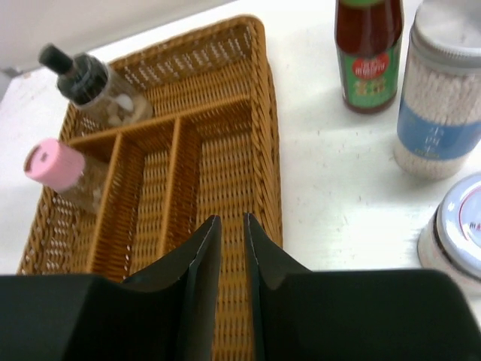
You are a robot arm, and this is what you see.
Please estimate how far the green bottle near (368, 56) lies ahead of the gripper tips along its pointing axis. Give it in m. 0.149 m
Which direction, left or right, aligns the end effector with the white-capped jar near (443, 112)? Right
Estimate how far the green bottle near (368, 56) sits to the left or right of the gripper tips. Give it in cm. 10.9 cm right
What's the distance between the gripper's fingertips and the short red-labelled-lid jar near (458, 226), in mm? 123 mm
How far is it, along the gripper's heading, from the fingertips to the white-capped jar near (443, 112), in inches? 2.6 in
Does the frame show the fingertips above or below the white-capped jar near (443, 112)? Below
